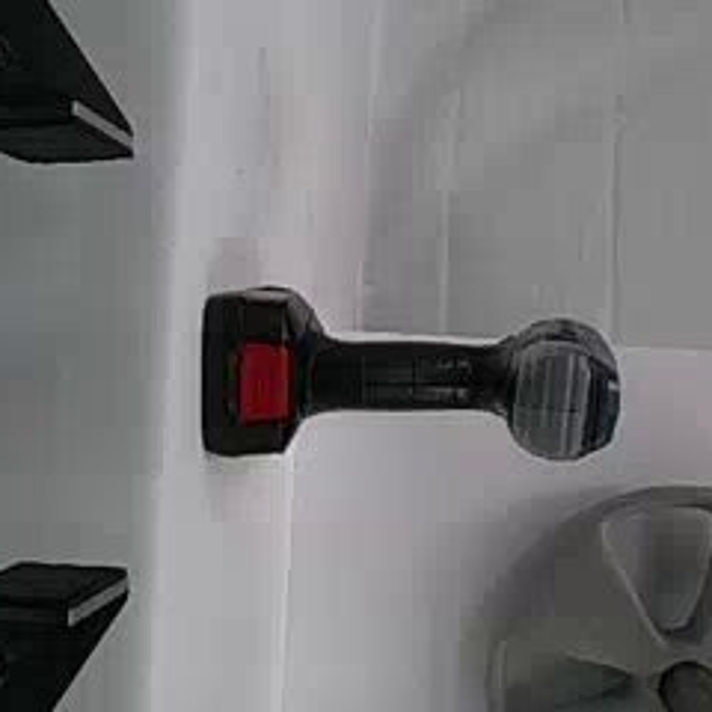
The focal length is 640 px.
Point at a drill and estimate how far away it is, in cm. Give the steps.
Location: (404, 375)
Opposite edges: (203, 371), (618, 378)
Size in pixels = √((618 − 203)² + (378 − 371)²) = 415 px
True size ≈ 15.1 cm
Depth = focal length × true size ÷ size in pixels = 640 × 15.1 ÷ 415 = 23.3 cm
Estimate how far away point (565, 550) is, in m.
0.45
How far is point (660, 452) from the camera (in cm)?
50.4
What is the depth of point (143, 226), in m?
0.21
